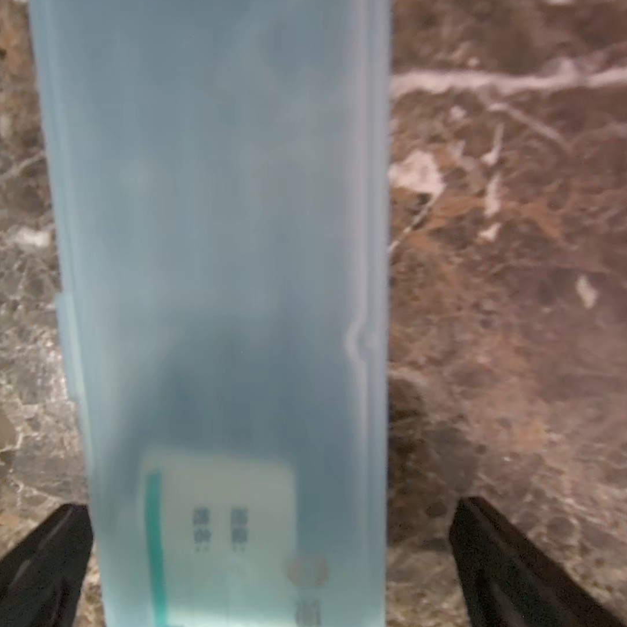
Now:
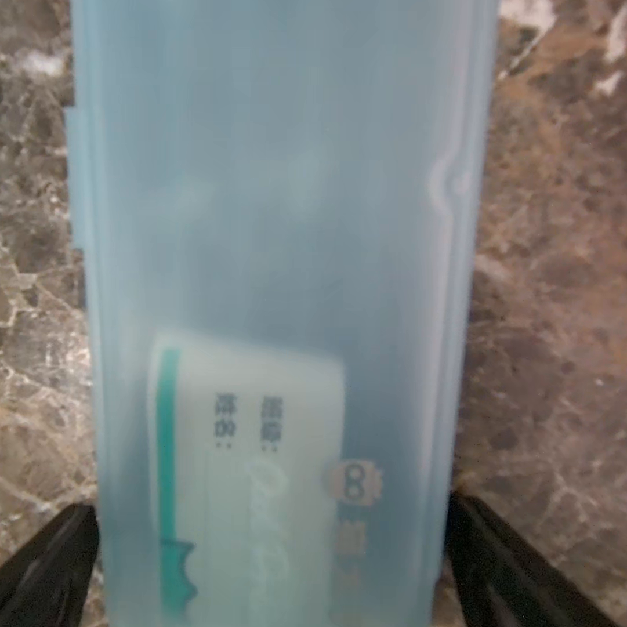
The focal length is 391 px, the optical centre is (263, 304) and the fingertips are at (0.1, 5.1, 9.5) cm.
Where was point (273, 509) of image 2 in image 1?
[246, 595]
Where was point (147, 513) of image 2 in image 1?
[143, 603]
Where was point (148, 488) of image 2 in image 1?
[143, 583]
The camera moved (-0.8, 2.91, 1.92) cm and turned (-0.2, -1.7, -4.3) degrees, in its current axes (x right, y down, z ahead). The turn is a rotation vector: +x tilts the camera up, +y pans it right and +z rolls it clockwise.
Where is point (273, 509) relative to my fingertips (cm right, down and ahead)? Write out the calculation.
Match in image 1: (246, 595)
Lens distortion: small, but non-square pixels can throw off triangulation
Estimated depth ≈ 8.8 cm
Right of the camera ≈ 0.2 cm
Down from the camera ≈ 4.3 cm
From the fingertips = (right, down, depth) - fingertips = (0.2, 4.3, 8.8) - (0.1, 5.1, 9.5) = (0.1, -0.8, -0.7) cm
If I closed now, would that point be between the fingertips? yes
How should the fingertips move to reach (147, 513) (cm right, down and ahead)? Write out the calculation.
Match in image 1: (143, 603)
Lens distortion: small, but non-square pixels can throw off triangulation
Estimated depth ≈ 9.1 cm
Right of the camera ≈ -2.7 cm
Down from the camera ≈ 4.5 cm
From the fingertips = (right, down, depth) - fingertips = (-2.7, 4.5, 9.1) - (0.1, 5.1, 9.5) = (-2.8, -0.6, -0.4) cm
If I closed now, would that point be between the fingertips? maybe
